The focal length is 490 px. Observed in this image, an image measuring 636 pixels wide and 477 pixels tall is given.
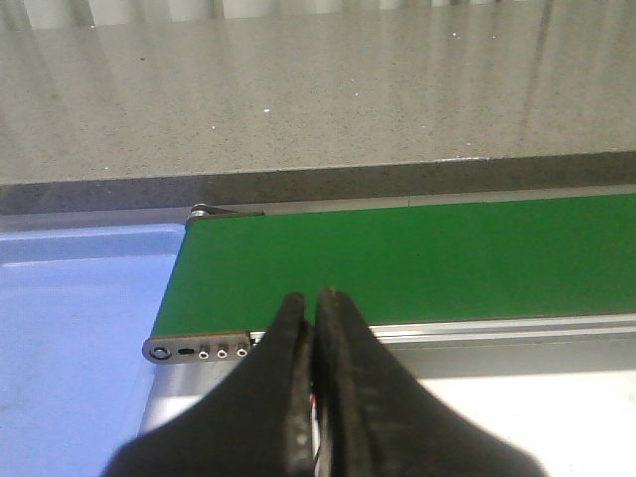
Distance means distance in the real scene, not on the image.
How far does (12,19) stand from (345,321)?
127.4cm

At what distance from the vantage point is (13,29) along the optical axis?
3.593 ft

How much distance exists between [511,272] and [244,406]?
0.372 m

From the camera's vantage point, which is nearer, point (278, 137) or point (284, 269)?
point (284, 269)

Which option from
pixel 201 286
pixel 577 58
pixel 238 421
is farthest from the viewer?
pixel 577 58

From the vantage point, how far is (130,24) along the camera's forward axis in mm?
1073

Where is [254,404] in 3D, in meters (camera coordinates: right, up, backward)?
(-0.009, -0.027, -0.071)

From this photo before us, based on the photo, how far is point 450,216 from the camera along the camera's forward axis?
46.7 cm

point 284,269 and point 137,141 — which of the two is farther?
point 137,141

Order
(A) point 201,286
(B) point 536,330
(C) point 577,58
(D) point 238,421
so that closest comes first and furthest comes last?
(D) point 238,421
(B) point 536,330
(A) point 201,286
(C) point 577,58

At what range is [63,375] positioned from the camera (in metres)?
0.429

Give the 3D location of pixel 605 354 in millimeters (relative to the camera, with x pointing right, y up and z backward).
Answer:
(244, -117, -418)

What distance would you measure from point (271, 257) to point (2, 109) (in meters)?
0.519

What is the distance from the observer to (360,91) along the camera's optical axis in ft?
2.235

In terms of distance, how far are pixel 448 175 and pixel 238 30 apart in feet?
2.139

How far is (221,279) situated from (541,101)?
456 mm

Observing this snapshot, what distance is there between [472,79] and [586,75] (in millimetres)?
154

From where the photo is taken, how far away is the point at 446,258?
0.420 metres

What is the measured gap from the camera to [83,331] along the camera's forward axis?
0.470 meters

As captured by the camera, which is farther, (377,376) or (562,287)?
(562,287)

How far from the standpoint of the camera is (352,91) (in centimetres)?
68.3

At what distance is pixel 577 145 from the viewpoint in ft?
1.702

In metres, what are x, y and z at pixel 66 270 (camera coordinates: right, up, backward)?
(-0.282, -0.061, -0.547)
